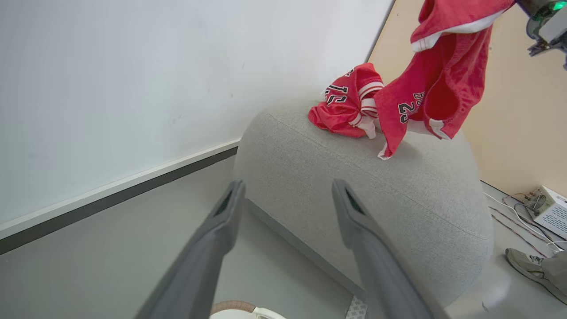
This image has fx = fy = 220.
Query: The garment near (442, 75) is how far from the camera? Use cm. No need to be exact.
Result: 33 cm
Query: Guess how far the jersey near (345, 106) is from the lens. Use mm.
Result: 428 mm
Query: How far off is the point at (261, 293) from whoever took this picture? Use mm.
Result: 491 mm
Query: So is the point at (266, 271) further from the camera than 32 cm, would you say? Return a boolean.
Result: True
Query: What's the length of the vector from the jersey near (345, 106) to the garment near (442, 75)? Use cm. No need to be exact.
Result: 16 cm
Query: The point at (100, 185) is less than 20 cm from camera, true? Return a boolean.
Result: False
